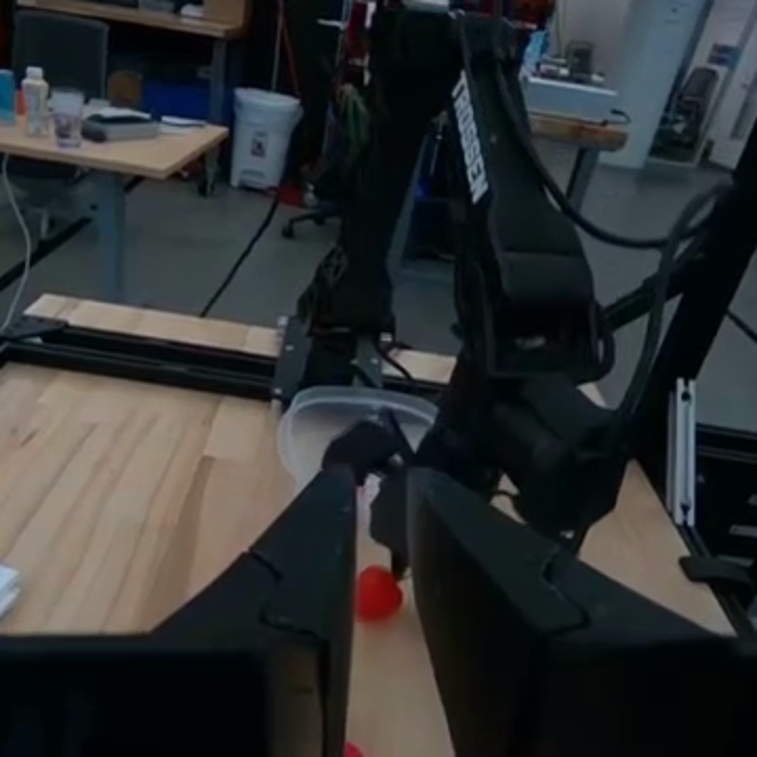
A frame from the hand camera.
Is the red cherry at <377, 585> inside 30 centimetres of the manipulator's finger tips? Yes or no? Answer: no
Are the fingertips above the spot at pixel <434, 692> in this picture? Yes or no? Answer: yes
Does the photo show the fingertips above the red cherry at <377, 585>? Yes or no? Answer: yes
